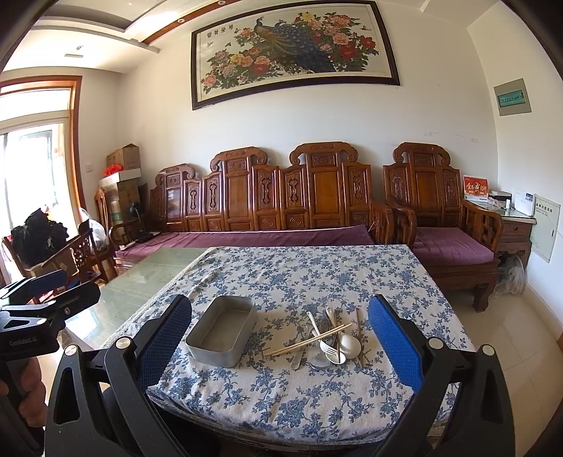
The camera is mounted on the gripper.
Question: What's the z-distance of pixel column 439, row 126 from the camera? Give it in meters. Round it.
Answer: 1.23 m

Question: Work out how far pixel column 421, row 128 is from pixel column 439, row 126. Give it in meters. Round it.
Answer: 0.19 m

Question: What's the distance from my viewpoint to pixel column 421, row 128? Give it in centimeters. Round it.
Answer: 129 cm

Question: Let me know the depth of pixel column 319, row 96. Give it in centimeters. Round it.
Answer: 142 cm

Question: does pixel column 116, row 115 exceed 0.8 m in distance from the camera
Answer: yes

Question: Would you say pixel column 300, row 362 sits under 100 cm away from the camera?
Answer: yes

